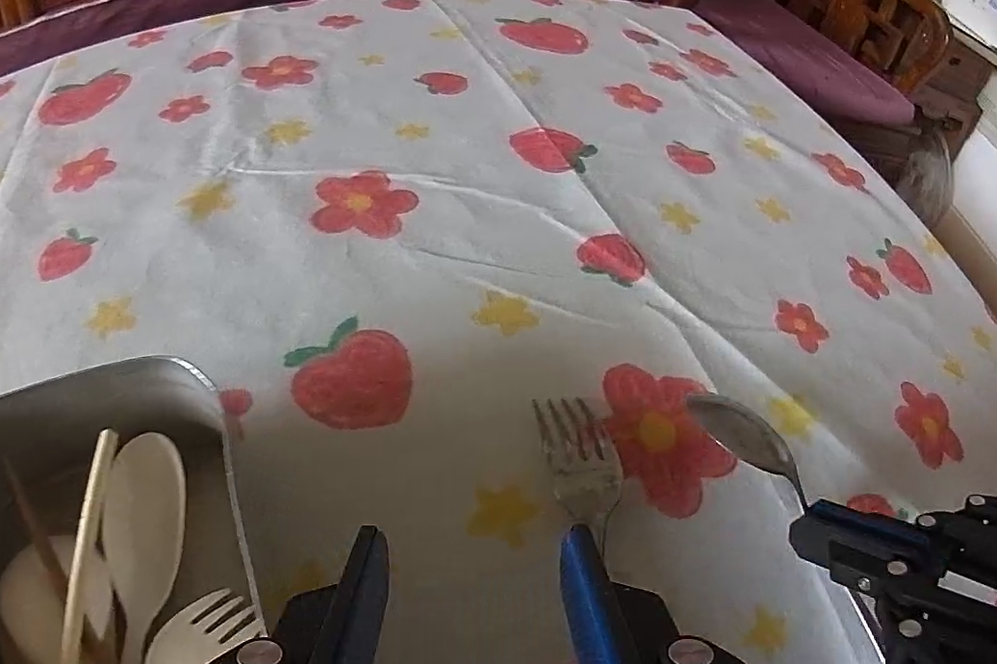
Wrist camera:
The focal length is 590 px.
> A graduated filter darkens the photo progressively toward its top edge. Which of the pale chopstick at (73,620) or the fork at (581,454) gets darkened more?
The fork.
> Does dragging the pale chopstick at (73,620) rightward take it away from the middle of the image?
No.
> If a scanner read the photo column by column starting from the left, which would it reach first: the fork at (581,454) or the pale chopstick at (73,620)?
The pale chopstick.
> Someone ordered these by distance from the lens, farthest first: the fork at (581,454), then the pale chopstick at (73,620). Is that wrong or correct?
Correct.
